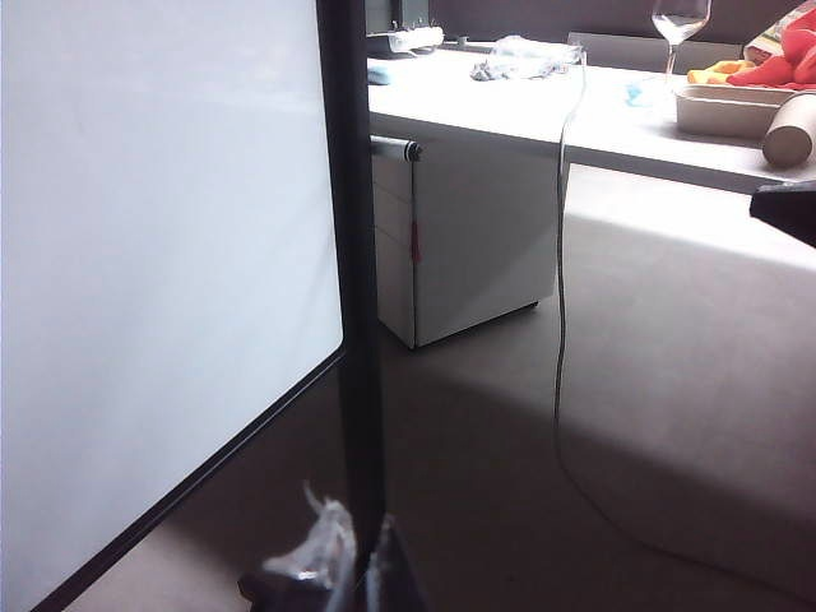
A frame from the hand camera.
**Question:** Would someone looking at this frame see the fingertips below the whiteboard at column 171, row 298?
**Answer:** yes

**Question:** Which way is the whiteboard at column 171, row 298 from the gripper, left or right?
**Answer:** left

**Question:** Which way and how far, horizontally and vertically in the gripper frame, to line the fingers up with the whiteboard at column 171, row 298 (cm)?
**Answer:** left 13.9 cm, down 8.2 cm

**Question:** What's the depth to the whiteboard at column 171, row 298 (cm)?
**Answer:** 34.2 cm

